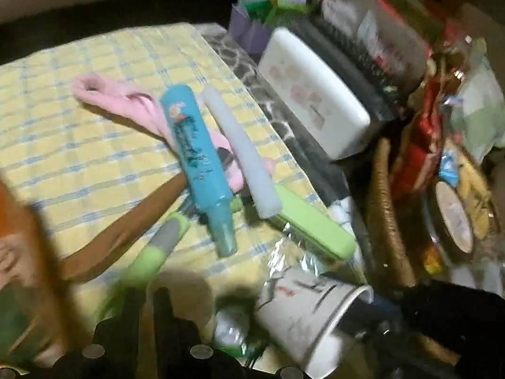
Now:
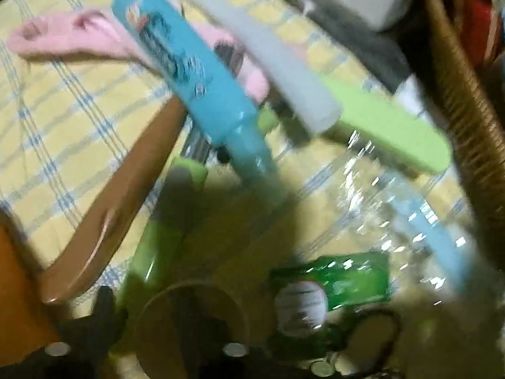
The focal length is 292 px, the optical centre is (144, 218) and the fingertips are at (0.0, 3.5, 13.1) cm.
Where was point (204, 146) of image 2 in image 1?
[192, 210]
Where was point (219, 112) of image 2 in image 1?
[209, 192]
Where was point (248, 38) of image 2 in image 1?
[239, 148]
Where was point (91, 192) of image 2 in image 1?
[110, 217]
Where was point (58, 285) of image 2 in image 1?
[74, 270]
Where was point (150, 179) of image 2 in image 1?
[152, 221]
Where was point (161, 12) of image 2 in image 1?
[194, 116]
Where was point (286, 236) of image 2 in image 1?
[230, 279]
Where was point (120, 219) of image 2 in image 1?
[127, 241]
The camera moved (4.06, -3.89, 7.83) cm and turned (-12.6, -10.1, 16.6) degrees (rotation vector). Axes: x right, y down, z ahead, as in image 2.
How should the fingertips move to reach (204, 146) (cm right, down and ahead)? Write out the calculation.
In image 1: (192, 210)
Lens distortion: small
Without the rotation = (192, 210) rotated by (12.6, 10.1, -16.6) degrees = (235, 120)
Shift in x = 235 - 204 = 31 px
Pixels from centre = 235 - 144 = 91 px
Depth = (focal length * move right - pixels from centre * move ahead) / shift = (292 * 4.06 - 91 * 7.83) / 31 = (1185.52 - 712.53) / 31 = 472.99 / 31 = 15.3 cm
Right of the camera ~ 3.3 cm
Down from the camera ~ -3.9 cm
Offset = (right, down, depth) - fingertips = (3.3, -3.9, 15.3) - (0.0, 3.5, 13.1) = (3.3, -7.4, 2.2) cm
Between the fingers? no
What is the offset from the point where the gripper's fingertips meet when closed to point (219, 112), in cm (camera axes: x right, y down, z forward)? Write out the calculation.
In image 1: (209, 192)
Lens distortion: too large to triangulate
Estimated depth ~ 14.1 cm
Right of the camera ~ 3.9 cm
Down from the camera ~ -5.5 cm
Offset = (right, down, depth) - fingertips = (3.9, -5.5, 14.1) - (0.0, 3.5, 13.1) = (3.9, -9.0, 1.0) cm
Between the fingers? no
